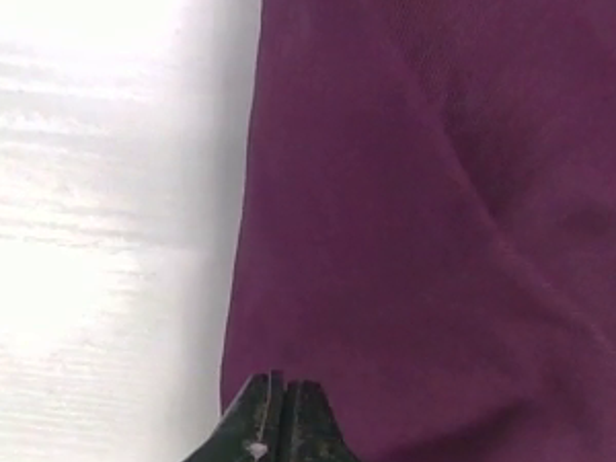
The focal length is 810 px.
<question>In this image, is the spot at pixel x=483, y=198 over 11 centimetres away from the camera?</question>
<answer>yes</answer>
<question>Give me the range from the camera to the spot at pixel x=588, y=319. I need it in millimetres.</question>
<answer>186 millimetres</answer>
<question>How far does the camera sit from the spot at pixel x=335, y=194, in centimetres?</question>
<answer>16.9 centimetres</answer>
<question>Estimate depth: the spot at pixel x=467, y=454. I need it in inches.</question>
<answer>7.4 inches</answer>
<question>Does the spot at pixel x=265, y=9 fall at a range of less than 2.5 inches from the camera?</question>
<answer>no</answer>
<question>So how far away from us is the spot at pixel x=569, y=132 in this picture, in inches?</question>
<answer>6.7 inches</answer>
